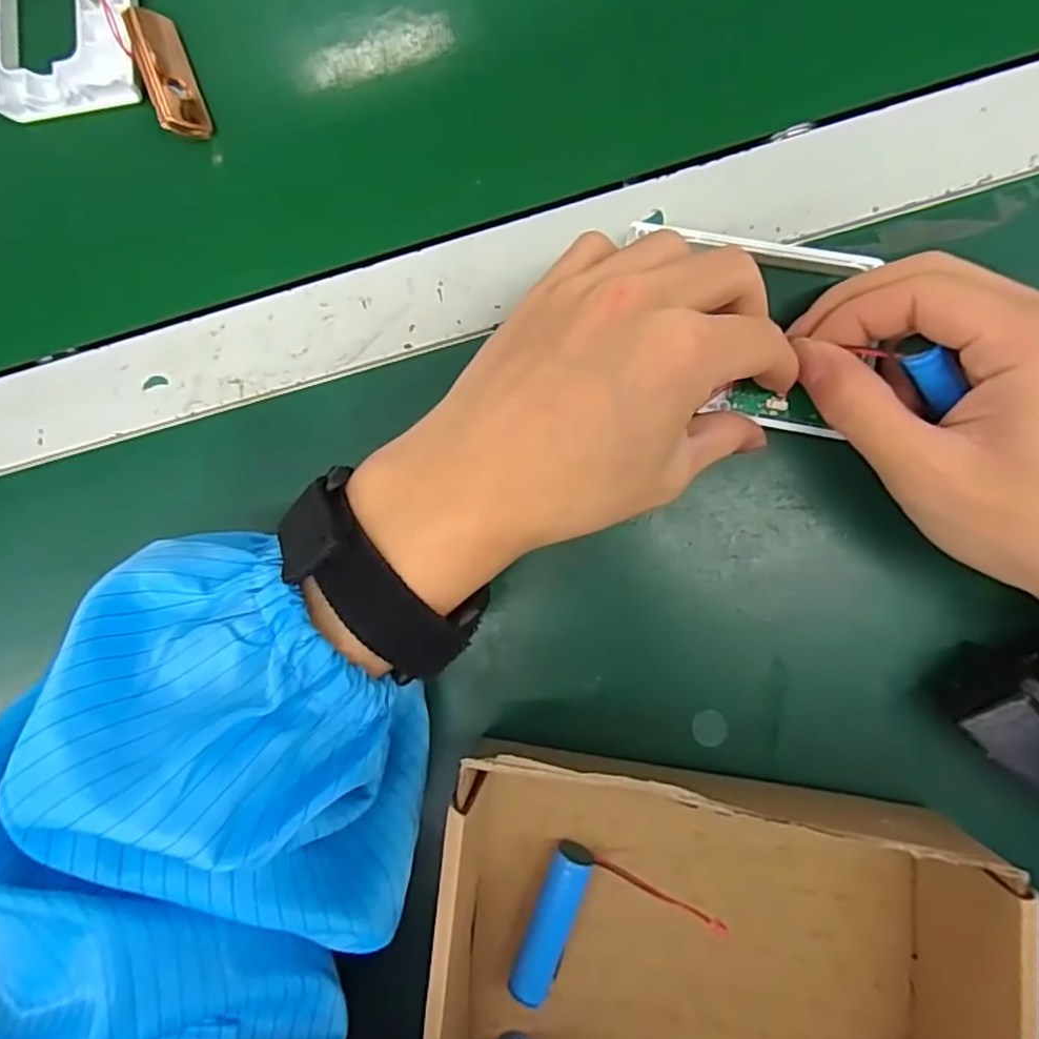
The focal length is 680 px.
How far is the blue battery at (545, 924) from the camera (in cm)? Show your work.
Edge pixels: (581, 844), (522, 1005)
True span ≈ 6.1 cm
Span in pixels = sqrt((581 - 522)^2 + (1005 - 844)^2) = 171 px
Depth = focal length * true span / span in pixels = 680 * 6.1 / 171 = 24.3 cm
